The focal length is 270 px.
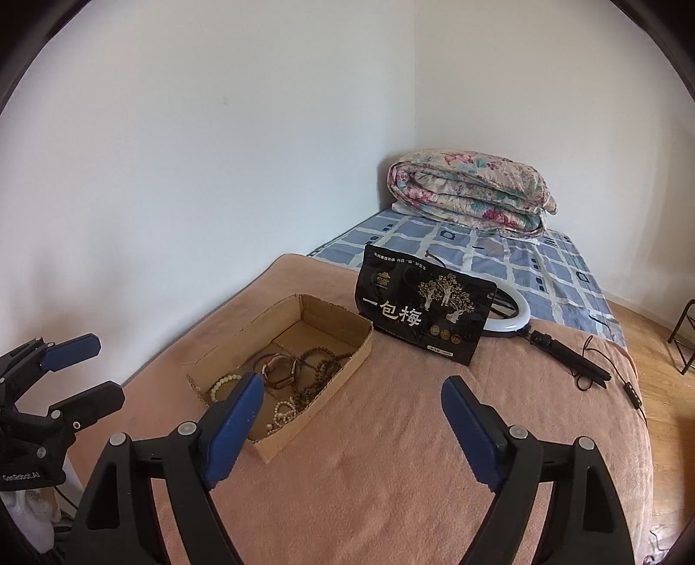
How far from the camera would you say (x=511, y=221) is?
3.058ft

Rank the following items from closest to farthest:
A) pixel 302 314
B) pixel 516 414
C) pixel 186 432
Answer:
1. pixel 186 432
2. pixel 516 414
3. pixel 302 314

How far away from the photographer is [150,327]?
0.416m

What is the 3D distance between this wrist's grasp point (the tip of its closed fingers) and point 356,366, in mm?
286

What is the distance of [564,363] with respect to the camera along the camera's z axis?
0.393m

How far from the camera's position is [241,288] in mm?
620

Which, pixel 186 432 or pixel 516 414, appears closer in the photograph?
pixel 186 432

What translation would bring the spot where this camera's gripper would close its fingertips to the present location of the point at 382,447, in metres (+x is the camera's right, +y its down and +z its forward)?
(0.043, 0.151, 0.179)

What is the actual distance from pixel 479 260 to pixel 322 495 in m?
0.785

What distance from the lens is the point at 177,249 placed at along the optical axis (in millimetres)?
431

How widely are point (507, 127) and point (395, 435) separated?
156.8 cm

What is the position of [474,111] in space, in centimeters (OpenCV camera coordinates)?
(69.8, -106.0, 107.9)

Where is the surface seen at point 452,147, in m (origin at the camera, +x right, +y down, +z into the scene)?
(0.592, -0.887, 1.260)

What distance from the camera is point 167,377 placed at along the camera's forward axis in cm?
38.5

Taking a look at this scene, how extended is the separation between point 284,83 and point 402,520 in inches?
33.82

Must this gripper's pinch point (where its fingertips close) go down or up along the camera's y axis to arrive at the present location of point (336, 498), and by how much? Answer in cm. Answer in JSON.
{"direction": "down", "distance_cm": 19.2}

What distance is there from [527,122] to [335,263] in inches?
52.99

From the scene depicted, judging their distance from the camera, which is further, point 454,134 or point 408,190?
point 454,134

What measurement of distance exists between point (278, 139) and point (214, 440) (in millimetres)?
674

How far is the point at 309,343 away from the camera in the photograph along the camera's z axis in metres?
0.461

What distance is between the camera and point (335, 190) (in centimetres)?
84.9

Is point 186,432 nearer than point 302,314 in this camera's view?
Yes

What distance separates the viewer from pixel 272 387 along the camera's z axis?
37.7 cm

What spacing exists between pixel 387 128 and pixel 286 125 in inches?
26.57

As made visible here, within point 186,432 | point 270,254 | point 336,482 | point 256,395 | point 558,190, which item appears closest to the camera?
point 186,432

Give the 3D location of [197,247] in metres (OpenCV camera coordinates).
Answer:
(-0.309, -0.111, 0.475)

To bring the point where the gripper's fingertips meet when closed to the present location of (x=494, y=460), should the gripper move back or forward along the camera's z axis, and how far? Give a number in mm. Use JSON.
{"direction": "back", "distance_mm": 66}
